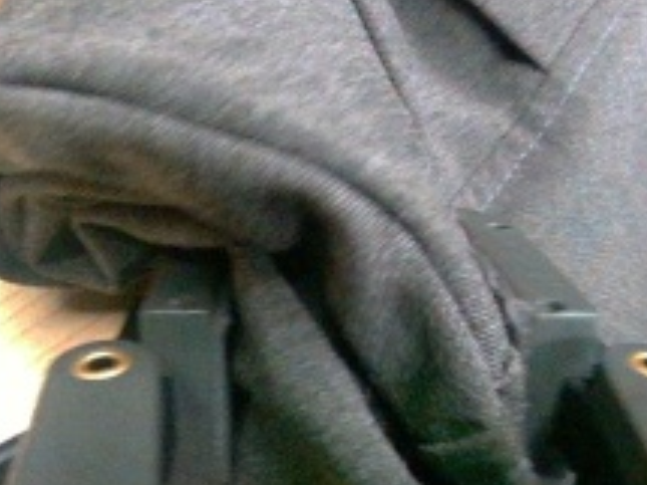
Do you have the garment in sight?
Yes.
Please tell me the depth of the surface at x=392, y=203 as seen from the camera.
It's about 7.4 centimeters away.
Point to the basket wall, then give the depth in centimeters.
I'd need a view that shows the basket wall, and this one doesn't.
